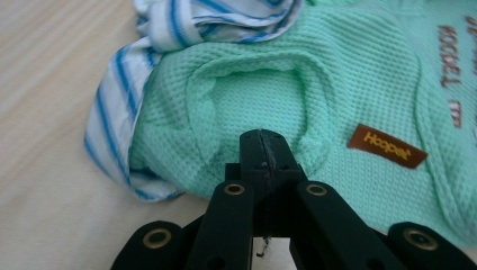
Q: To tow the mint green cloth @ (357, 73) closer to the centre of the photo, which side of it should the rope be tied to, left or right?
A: left
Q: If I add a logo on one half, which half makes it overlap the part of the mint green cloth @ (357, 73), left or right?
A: right
